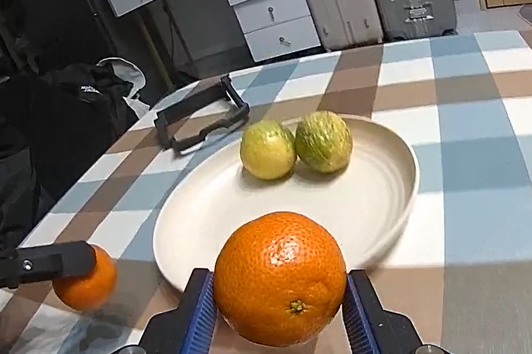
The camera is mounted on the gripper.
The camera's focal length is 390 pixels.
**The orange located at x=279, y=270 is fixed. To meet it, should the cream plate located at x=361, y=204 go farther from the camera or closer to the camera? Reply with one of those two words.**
Closer.

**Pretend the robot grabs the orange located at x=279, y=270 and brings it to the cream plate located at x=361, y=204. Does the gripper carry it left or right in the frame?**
Right.

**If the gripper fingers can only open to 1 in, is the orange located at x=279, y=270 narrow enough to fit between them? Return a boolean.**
False

